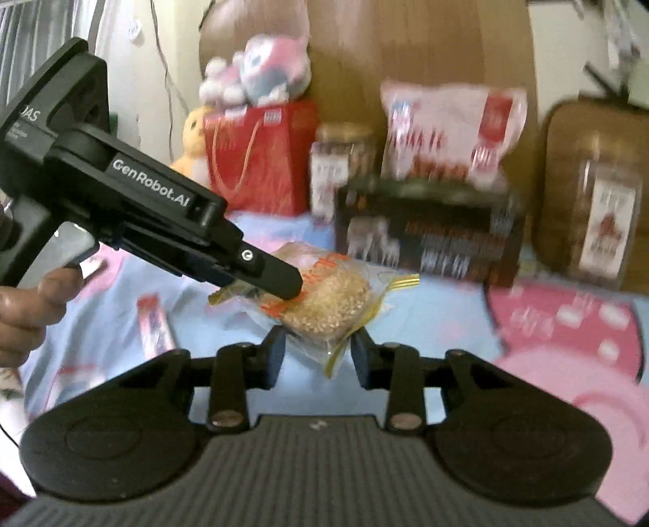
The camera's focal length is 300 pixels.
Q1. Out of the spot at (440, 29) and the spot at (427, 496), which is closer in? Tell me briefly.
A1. That would be the spot at (427, 496).

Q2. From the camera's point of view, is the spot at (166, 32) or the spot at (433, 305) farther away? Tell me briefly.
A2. The spot at (166, 32) is deeper.

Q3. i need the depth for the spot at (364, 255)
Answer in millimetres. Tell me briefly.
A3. Approximately 322mm.

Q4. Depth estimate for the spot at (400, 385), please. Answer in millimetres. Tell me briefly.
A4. That's 71mm.

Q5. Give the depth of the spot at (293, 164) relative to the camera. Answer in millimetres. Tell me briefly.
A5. The depth is 472mm.

